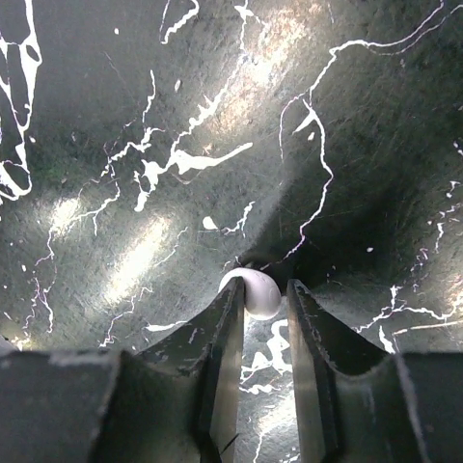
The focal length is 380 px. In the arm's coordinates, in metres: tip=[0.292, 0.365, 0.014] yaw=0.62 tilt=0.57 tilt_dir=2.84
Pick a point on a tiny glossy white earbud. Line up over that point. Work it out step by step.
Tiny glossy white earbud: at (262, 296)
Going straight down, the gripper lands at: (265, 284)
Offset right in the image ≈ 0.001 m
Offset up in the image ≈ -0.002 m
Image right, in the arm's axes = (cos(yaw), sin(yaw)) = (cos(0.62), sin(0.62)) = (0.814, 0.581)
Image up, in the arm's axes = (-sin(yaw), cos(yaw)) = (-0.581, 0.814)
Move = offset right × image right + offset up × image up = 0.001 × (0.814, 0.581) + (-0.002) × (-0.581, 0.814) = (0.002, -0.001) m
Goal = tip + move = (0.292, 0.365) + (0.002, -0.001) = (0.294, 0.364) m
Length of the move = √(0.002² + (-0.001)²) = 0.002 m
Already lined up (within 0.02 m)? 0.002 < 0.02, so yes
